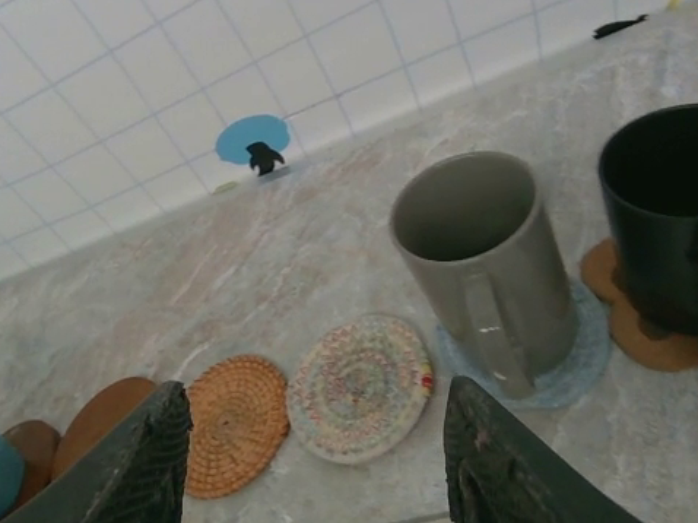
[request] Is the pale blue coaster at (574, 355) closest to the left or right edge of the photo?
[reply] right
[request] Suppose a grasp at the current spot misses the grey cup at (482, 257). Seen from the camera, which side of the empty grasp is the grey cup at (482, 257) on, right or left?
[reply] right
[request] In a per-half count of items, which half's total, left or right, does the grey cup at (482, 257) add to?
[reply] right
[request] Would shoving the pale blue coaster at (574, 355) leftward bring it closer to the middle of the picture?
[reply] yes
